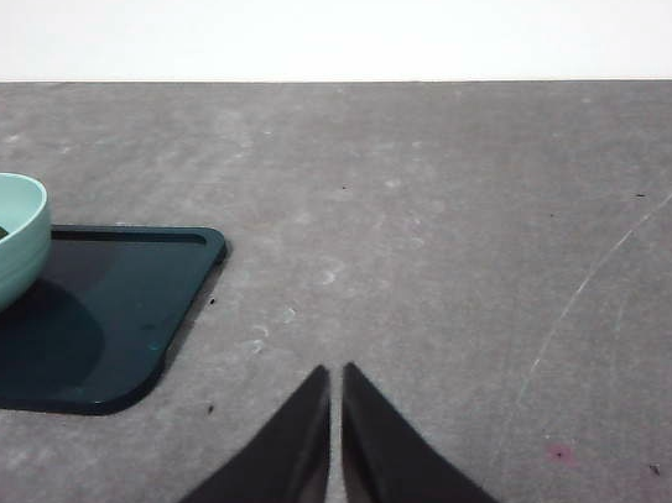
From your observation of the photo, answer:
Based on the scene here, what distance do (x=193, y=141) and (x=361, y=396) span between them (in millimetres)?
497

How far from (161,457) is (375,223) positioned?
0.729ft

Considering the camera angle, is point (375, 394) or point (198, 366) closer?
point (375, 394)

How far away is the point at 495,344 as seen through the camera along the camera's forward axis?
0.30 metres

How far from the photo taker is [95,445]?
0.838 ft

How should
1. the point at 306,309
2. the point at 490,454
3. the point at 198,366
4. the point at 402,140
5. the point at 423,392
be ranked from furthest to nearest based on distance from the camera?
the point at 402,140
the point at 306,309
the point at 198,366
the point at 423,392
the point at 490,454

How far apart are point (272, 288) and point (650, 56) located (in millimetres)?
542

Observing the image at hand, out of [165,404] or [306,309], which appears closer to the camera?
[165,404]

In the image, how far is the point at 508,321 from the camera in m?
0.31

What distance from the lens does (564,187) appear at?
437 mm

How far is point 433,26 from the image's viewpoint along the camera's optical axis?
65.0 centimetres

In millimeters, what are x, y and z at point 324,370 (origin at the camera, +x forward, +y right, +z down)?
(119, -2, 25)

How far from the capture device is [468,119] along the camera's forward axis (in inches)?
22.46

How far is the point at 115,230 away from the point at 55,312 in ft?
0.29

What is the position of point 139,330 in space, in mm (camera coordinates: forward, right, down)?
(313, -110, 44)

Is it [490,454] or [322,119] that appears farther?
[322,119]

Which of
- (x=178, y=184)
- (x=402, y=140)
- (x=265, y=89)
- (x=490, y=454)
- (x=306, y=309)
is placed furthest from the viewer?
(x=265, y=89)

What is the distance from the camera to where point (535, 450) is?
0.789ft

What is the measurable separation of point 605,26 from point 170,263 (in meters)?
0.55

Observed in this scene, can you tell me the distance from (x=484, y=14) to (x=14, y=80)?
0.63 m

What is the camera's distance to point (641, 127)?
0.53m

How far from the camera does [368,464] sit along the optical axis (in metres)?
0.08

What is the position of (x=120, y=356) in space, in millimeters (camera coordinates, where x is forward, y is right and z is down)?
(296, -114, 56)
